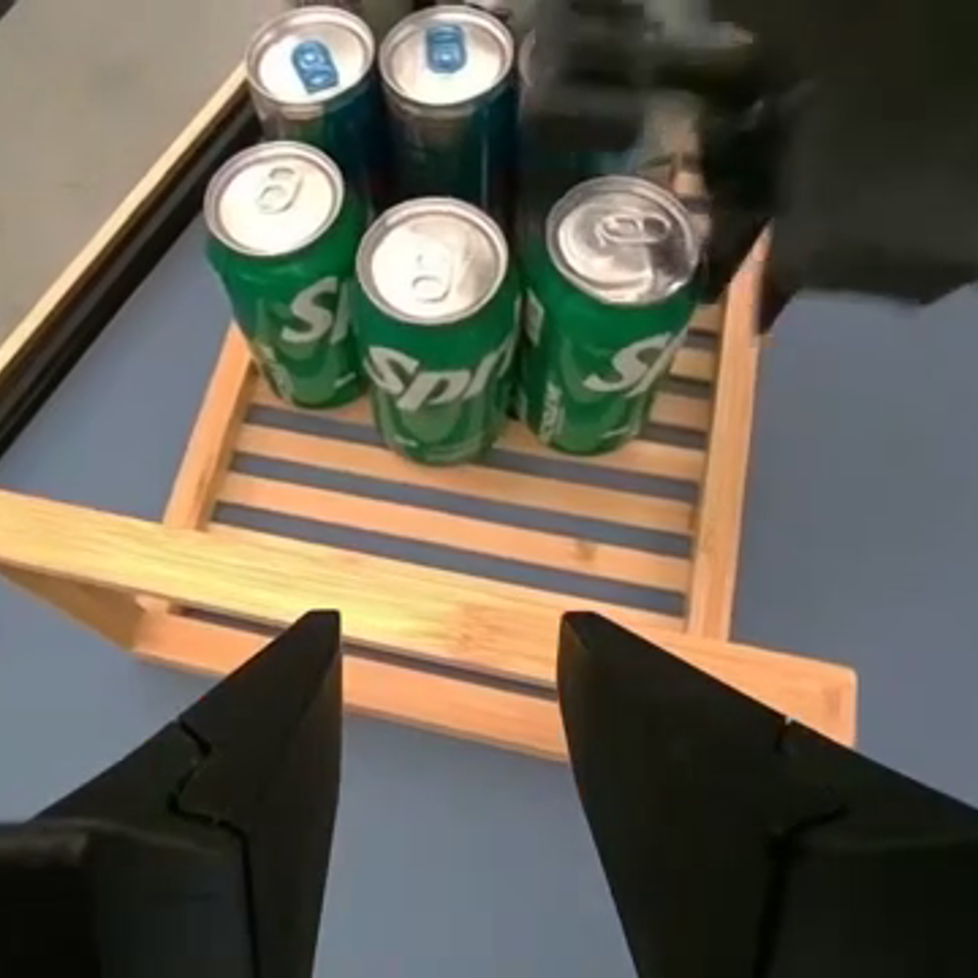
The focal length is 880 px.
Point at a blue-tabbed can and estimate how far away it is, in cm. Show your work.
Position in the image: (311, 52)
Edge pixels: (258, 119), (382, 102)
Size in pixels = √((382 - 258)² + (119 - 102)²) = 125 px
Real size ≈ 5.0 cm
Depth = focal length × real size / size in pixels = 880 × 5.0 / 125 = 35.2 cm
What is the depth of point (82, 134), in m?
1.723
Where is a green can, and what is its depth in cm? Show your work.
Position in the image: (612, 267)
Edge pixels: (525, 311), (688, 319)
Size in pixels = √((688 - 525)² + (319 - 311)²) = 163 px
Real size ≈ 6.0 cm
Depth = focal length × real size / size in pixels = 880 × 6.0 / 163 = 32.4 cm
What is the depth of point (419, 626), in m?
0.230
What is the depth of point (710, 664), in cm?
21.8
